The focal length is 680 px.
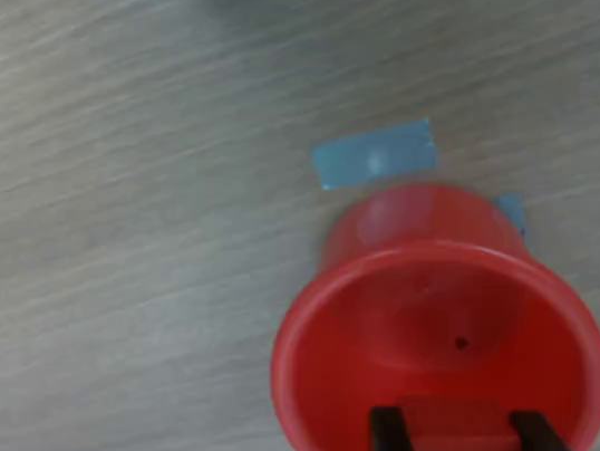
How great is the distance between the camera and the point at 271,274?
271 mm

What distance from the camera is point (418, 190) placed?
0.785 ft

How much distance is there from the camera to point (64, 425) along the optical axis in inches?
12.31

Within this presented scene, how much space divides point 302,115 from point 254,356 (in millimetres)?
105

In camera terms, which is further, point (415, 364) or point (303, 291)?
point (415, 364)

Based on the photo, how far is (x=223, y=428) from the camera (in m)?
0.303

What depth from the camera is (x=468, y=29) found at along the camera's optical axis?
0.742 feet

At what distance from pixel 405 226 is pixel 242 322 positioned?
10.7 cm

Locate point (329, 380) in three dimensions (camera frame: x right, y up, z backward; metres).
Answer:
(0.010, -0.053, -0.237)

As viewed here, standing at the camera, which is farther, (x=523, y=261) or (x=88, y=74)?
(x=88, y=74)

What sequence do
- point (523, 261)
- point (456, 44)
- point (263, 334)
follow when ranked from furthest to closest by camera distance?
point (263, 334), point (456, 44), point (523, 261)

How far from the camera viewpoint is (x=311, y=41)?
0.234m

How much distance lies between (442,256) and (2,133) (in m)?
0.176

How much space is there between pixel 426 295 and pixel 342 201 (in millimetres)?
49

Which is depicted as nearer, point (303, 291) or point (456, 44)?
point (303, 291)

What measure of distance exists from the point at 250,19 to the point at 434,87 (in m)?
0.067

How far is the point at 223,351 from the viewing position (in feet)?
0.944

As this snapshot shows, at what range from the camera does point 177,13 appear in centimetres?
23.5

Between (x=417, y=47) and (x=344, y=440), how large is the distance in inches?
5.26

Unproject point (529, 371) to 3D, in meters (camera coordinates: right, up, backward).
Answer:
(0.079, -0.050, -0.234)

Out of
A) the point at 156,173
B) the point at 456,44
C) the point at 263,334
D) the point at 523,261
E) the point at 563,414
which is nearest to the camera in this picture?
the point at 523,261

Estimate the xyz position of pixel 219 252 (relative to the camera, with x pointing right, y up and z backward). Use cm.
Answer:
(-3.2, -1.1, -27.0)

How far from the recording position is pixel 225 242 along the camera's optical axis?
0.878 ft
